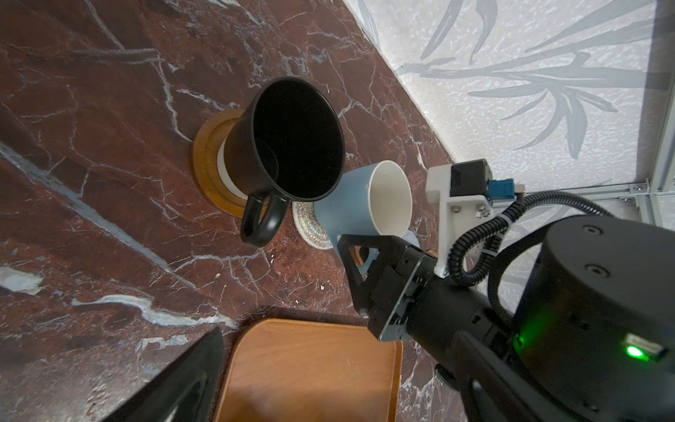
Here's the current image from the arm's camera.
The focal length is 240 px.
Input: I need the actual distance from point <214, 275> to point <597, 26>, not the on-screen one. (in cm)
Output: My estimate is 64.9cm.
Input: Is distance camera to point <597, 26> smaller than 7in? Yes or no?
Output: No
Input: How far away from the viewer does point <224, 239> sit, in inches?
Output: 9.6in from the camera.
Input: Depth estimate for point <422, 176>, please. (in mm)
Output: Roughly 545mm from the viewpoint.
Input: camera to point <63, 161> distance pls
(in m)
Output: Point <63, 161> sits about 0.171m away.
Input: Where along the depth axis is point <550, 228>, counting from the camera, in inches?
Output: Maybe 4.3in.
